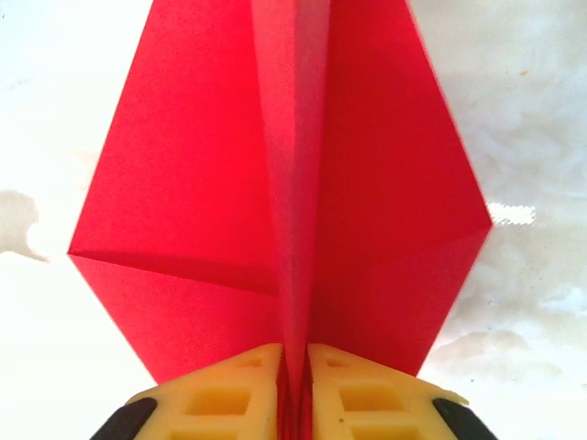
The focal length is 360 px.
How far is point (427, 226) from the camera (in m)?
0.093
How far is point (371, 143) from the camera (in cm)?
9.1
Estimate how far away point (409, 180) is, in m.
0.092
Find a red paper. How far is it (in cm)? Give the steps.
Pixel: (276, 224)
Opposite edges: (108, 133), (474, 255)
Apparent span = √((474 - 108)² + (255 - 133)²) = 386 px
Physical span ≈ 10.2 cm
Distance from the camera = focal length · physical span / apparent span = 360 · 10.2 / 386 = 9.5 cm
